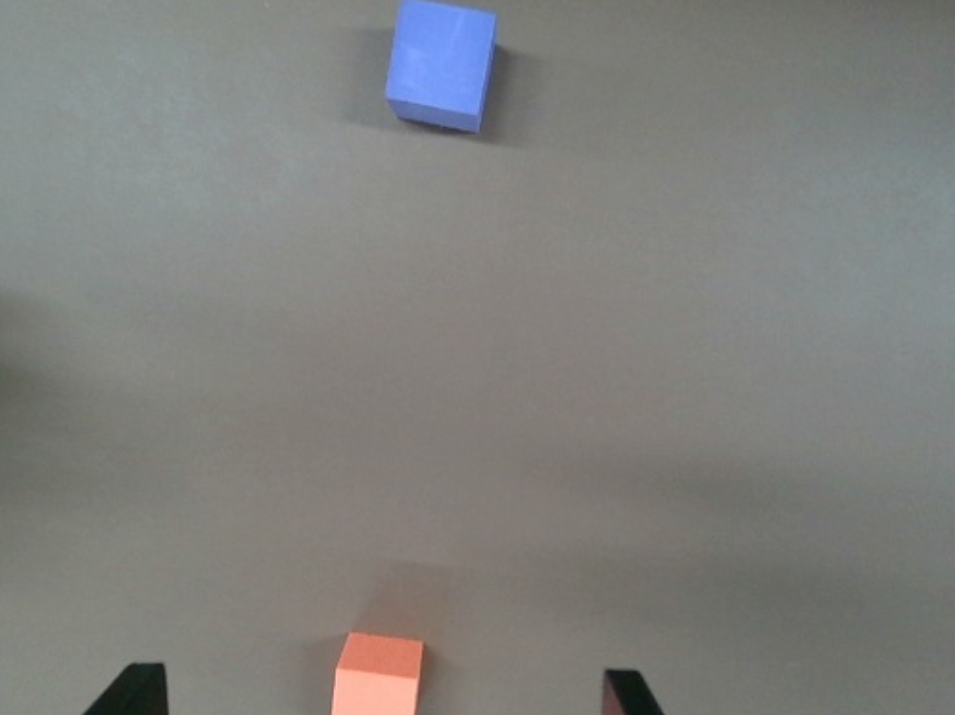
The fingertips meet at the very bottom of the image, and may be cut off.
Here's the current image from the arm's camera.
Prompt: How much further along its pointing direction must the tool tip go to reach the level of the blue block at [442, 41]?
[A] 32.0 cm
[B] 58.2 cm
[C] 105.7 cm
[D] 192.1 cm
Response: [A] 32.0 cm

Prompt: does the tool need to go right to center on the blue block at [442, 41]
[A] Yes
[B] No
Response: [A] Yes

